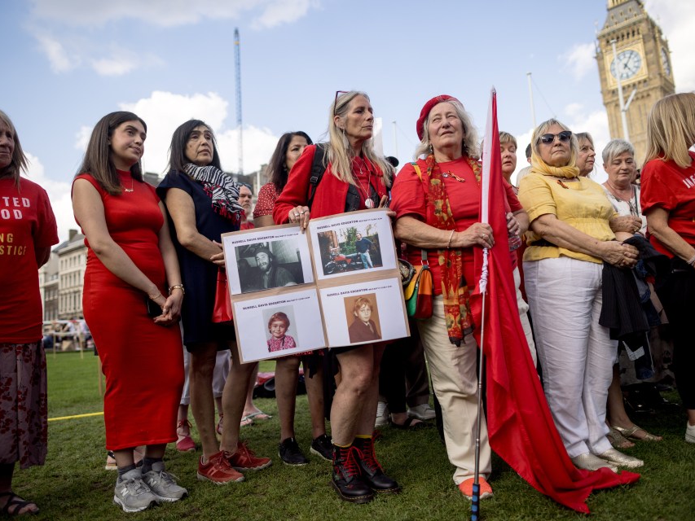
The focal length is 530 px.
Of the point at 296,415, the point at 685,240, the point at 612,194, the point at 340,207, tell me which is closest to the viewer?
the point at 340,207

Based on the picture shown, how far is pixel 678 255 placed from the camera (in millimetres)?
3690

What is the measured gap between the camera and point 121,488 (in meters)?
2.95

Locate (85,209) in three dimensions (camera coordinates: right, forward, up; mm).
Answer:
(-1512, 3011, 295)

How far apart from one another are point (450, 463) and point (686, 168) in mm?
2649

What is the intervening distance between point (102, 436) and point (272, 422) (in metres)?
1.65

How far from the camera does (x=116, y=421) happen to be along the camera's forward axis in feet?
9.84

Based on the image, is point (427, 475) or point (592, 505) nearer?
point (592, 505)

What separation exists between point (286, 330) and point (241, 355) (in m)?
0.28

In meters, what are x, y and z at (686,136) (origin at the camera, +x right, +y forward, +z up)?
(2.40, 3.77, 0.88)

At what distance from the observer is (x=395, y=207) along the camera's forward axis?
3.08m

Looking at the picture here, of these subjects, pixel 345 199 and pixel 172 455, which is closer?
pixel 345 199

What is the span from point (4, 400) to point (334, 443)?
1967mm

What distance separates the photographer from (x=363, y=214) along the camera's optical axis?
2942mm

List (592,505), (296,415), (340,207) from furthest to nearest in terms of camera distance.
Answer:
(296,415) > (340,207) > (592,505)

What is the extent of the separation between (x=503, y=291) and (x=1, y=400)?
2955 millimetres

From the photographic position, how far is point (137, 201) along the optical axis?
128 inches

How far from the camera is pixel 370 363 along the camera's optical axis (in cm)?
295

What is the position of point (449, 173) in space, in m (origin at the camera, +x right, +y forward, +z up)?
(0.61, 3.15, 0.52)

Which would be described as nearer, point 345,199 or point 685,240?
point 345,199

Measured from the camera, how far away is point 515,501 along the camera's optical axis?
2611mm

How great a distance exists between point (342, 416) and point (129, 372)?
127cm

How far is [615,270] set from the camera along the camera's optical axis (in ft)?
11.0
